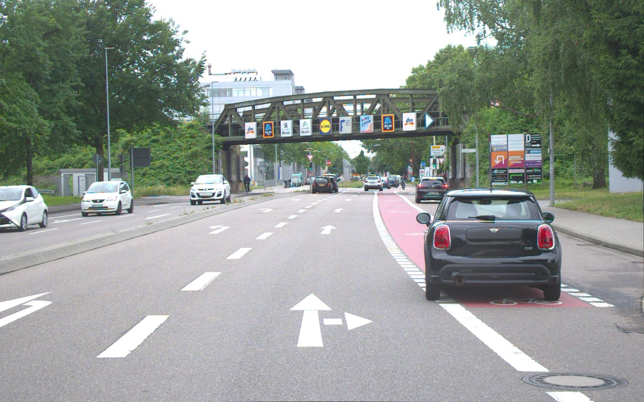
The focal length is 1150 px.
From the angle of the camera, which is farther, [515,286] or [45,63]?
[45,63]

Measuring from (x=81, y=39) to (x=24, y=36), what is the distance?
14.1 m

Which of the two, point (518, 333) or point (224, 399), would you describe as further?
point (518, 333)

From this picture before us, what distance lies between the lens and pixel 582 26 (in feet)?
135

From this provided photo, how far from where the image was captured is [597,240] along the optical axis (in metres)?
28.4

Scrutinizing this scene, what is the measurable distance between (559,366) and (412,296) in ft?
18.2

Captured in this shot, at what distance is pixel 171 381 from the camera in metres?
8.63

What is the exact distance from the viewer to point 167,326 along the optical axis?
11.9m

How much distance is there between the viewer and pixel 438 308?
13574mm

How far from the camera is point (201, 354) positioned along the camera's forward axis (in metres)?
9.96

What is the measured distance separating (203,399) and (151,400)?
1.20 ft

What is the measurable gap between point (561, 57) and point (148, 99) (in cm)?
4316

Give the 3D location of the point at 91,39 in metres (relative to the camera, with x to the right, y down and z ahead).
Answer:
(-15.10, -10.34, 75.91)

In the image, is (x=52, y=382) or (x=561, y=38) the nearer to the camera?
(x=52, y=382)

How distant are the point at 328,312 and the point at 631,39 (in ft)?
84.2

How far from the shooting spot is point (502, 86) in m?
61.0

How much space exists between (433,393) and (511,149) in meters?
70.8

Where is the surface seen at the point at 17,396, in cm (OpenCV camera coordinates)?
(-209, 137, 794)

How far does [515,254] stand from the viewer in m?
13.5

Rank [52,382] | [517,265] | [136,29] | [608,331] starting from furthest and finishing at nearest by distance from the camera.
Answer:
[136,29], [517,265], [608,331], [52,382]

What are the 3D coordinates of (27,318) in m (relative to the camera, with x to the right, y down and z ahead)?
(-3.16, 1.31, 12.42)

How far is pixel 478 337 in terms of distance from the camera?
36.4 ft

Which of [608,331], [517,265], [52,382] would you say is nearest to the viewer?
[52,382]
